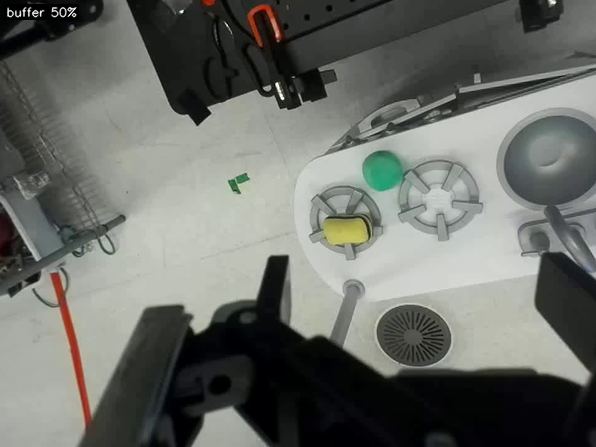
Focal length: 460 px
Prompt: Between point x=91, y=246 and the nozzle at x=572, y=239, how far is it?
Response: roughly 160 cm

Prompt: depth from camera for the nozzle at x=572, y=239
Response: roughly 65 cm

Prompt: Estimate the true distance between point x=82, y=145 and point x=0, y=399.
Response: roughly 149 cm

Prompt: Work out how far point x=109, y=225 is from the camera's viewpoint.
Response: roughly 164 cm

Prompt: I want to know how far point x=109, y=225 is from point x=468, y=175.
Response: roughly 130 cm

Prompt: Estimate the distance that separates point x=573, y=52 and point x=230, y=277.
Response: roughly 121 cm

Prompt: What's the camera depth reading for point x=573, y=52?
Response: roughly 102 cm

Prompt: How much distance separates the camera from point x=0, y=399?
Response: roughly 230 cm

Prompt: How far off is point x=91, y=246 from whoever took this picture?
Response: roughly 175 cm

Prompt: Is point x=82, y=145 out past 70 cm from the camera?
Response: yes

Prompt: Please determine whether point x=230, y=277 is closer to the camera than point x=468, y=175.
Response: no

